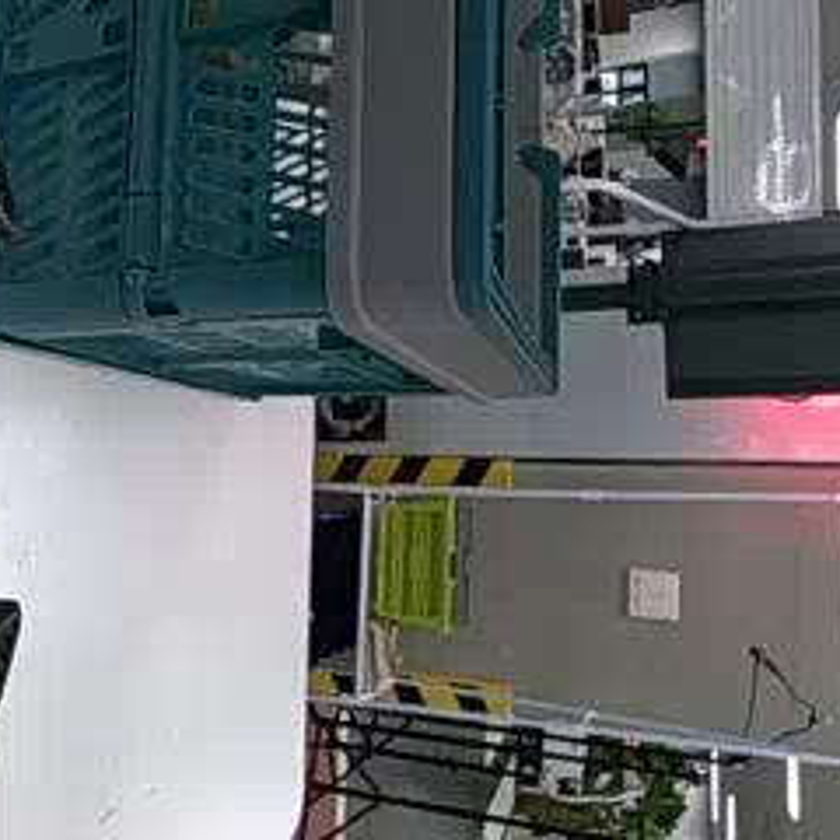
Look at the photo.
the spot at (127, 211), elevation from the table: 10.1 cm
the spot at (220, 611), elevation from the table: 0.0 cm
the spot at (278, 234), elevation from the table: 16.4 cm
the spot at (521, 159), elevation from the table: 22.8 cm
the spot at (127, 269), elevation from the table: 10.2 cm
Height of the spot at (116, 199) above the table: 8.8 cm
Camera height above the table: 28.4 cm
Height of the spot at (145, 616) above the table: 0.0 cm
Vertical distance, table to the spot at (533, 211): 23.5 cm
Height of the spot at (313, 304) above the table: 18.1 cm
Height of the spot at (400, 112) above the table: 21.6 cm
